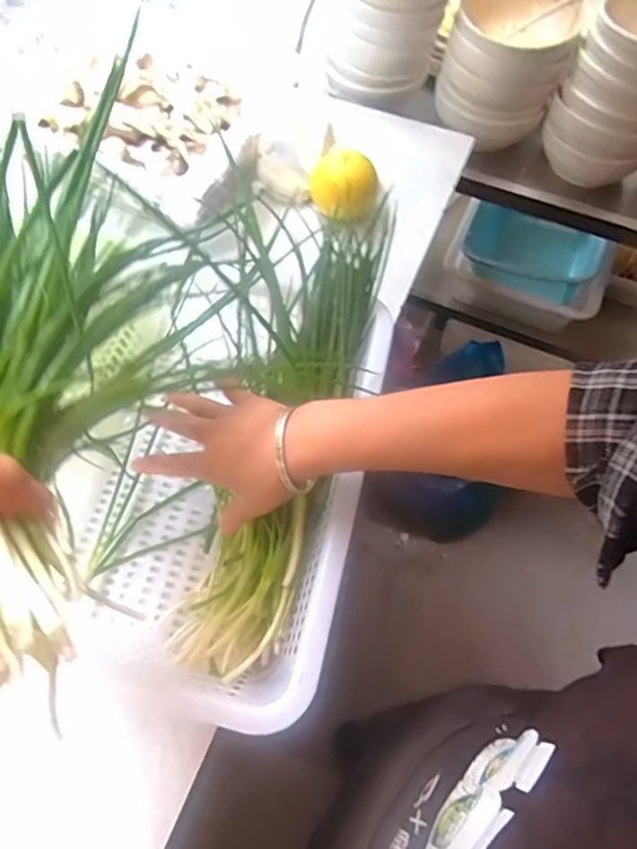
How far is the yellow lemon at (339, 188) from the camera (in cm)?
69.5
